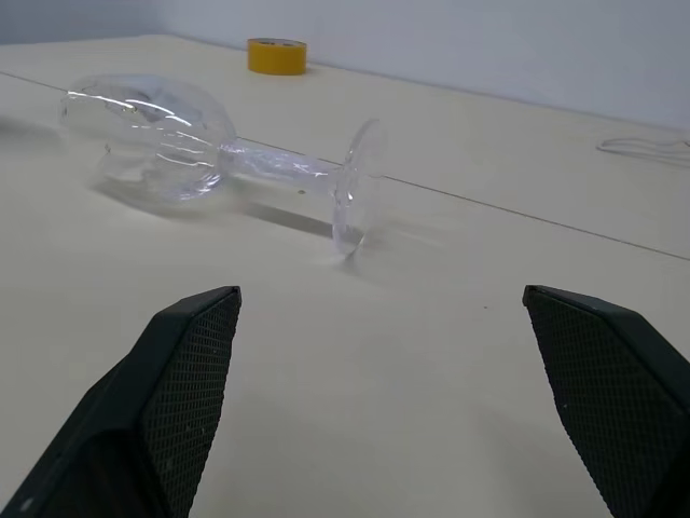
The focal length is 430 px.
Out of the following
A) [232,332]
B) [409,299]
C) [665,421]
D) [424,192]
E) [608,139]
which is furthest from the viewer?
[608,139]

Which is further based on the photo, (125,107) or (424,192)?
(424,192)

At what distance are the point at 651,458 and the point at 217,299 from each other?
0.080m

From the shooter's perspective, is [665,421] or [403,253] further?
[403,253]

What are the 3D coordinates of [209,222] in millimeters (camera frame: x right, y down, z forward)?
(-75, -21, 251)

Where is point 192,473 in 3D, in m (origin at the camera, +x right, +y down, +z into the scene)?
(-0.024, 0.036, 0.071)

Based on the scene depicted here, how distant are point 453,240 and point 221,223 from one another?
0.466 feet

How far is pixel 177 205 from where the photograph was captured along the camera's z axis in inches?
10.41

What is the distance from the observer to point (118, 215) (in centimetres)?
25.2

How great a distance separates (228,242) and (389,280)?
0.301 ft

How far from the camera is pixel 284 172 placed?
0.891 ft

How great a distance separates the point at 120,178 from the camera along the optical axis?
0.953 ft

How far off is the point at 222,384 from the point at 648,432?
0.075 meters

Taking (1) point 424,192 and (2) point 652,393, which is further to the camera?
(1) point 424,192

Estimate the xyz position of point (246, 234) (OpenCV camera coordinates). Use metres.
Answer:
(-0.052, -0.013, 0.245)

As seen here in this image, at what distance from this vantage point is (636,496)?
0.210 ft

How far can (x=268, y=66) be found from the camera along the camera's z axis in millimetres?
636

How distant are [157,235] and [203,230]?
0.024 metres

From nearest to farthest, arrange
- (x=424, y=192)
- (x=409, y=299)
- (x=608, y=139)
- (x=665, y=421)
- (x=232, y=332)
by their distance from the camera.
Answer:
(x=665, y=421)
(x=232, y=332)
(x=409, y=299)
(x=424, y=192)
(x=608, y=139)

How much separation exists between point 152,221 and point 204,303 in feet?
0.612

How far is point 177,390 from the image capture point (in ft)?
0.215

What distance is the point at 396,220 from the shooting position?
0.280 metres

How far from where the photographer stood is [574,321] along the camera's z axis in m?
0.081
